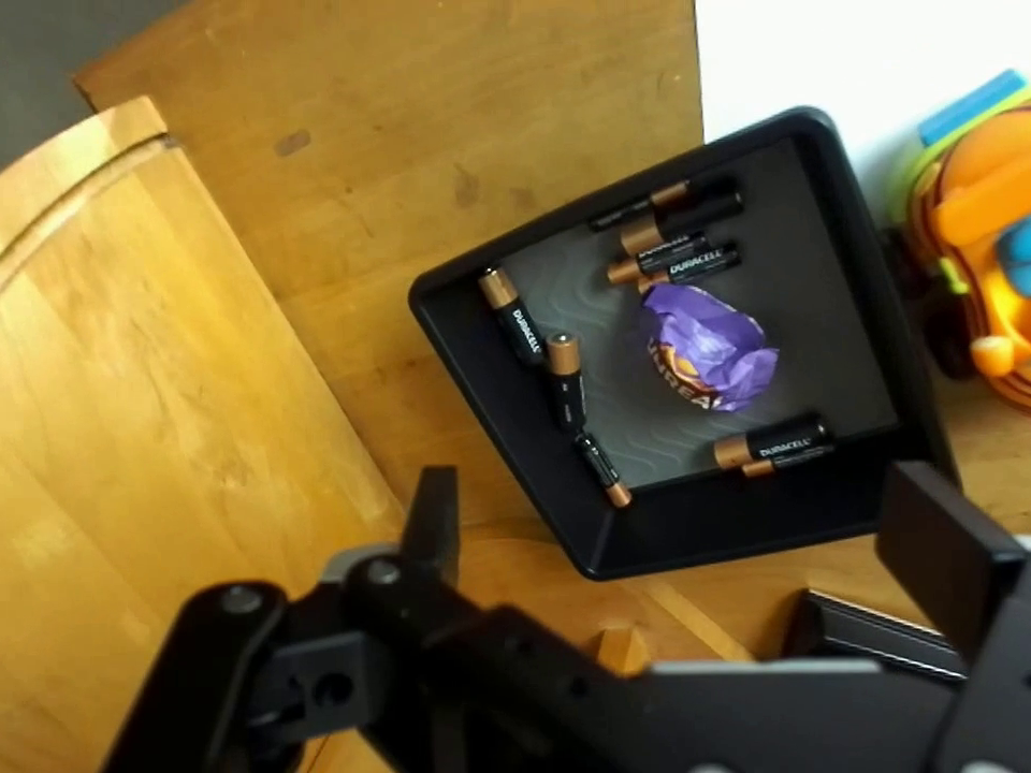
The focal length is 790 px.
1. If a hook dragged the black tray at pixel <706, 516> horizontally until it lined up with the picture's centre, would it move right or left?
left
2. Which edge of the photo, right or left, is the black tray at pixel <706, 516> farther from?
left
